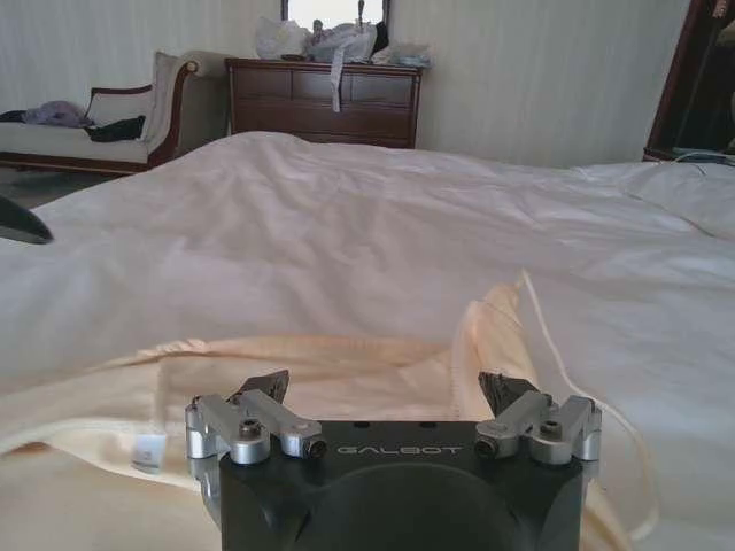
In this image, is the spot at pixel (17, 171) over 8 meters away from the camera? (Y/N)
N

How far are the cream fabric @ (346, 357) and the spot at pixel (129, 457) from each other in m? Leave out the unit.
0.15

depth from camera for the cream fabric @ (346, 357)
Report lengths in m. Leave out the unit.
0.33

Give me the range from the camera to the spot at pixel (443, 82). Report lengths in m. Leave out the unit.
3.06

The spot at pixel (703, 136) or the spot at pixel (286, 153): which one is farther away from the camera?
spot at pixel (703, 136)

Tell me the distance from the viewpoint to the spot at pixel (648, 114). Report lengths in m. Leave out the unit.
2.99

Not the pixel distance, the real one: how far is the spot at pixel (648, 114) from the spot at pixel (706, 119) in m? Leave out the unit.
0.33

